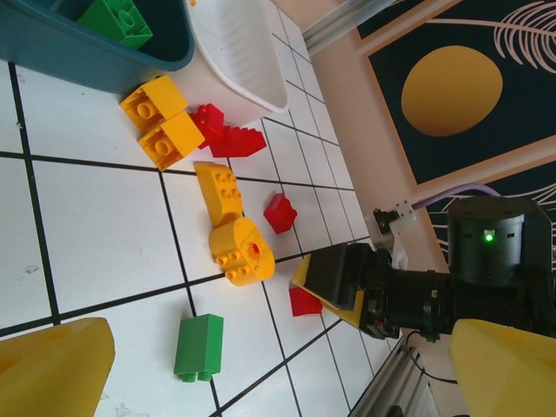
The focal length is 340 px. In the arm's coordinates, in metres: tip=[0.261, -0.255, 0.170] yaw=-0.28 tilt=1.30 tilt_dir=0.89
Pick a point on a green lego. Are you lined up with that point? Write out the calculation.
Green lego: at (200, 339)
Going straight down, the gripper lands at: (21, 389)
Gap right in the picture ≈ 0.089 m
Gap up in the picture ≈ 0.040 m
Picture right, in the arm's axes = (cos(yaw), sin(yaw)) = (cos(-0.28), sin(-0.28)) = (0.961, -0.276)
Picture up, in the arm's axes = (-sin(yaw), cos(yaw)) = (0.276, 0.961)
Move = gap right * picture right + gap up * picture up = 0.089 * (0.961, -0.276) + 0.040 * (0.276, 0.961) = (0.097, 0.014) m
New position = tip + move = (0.261, -0.255) + (0.097, 0.014) = (0.358, -0.241) m
Distance to move = sqrt(0.097^2 + 0.014^2) = 0.098 m
Lined up (within 0.02 m)? 0.098 >= 0.02, so no
